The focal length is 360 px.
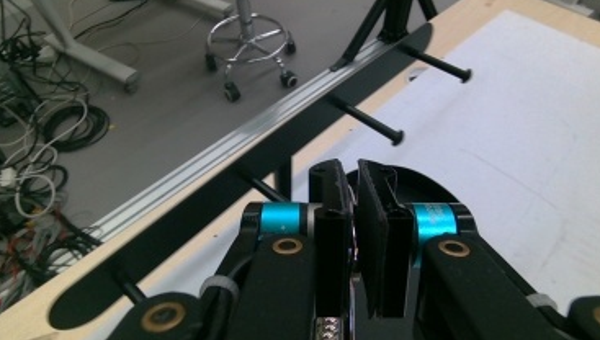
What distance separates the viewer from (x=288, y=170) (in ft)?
0.68

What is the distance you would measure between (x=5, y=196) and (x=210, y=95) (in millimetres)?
754

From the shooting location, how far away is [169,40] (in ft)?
5.54

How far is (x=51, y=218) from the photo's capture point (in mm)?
1147

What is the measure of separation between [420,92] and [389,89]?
41mm

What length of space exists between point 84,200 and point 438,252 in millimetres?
1337

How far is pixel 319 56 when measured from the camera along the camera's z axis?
160.9cm

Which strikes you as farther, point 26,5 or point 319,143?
point 26,5

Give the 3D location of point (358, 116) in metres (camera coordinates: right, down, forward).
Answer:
(0.031, -0.028, 0.188)

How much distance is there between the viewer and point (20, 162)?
1.24 meters

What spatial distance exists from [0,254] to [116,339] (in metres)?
1.36

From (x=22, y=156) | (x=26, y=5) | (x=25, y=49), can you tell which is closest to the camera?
(x=22, y=156)

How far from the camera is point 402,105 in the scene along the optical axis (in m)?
0.45

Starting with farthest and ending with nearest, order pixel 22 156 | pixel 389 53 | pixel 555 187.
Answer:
pixel 22 156
pixel 555 187
pixel 389 53

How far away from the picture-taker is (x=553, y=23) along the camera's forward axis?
1.935ft

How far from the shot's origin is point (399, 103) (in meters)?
0.45

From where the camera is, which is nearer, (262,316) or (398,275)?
(262,316)

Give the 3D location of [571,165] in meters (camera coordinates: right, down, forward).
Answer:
(0.309, -0.005, 0.389)

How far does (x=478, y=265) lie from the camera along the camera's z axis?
64mm

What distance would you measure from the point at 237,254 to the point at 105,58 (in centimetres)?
171.4

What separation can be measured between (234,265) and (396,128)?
1.259ft

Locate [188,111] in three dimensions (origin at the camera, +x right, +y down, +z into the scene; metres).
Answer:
(-0.433, -0.227, 1.408)
